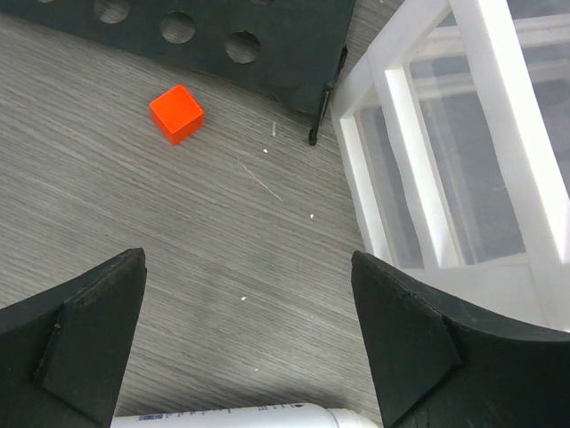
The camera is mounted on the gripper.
Range to the point at (178, 132)? (Unit: centimeters) Number only.
23.8
Is the distance from the camera to the point at (192, 197) smaller than the distance from the camera to the point at (457, 395)?
no
How much more remote from the camera is the point at (76, 123) than the point at (498, 134)? (Unit: centimeters) Number only.
9.4
What's the distance to the point at (54, 245) from the camera position? (Unit: centimeters) Number only.
22.6
depth from camera for the point at (341, 208)
(Unit: centimeters) Number only.
27.6
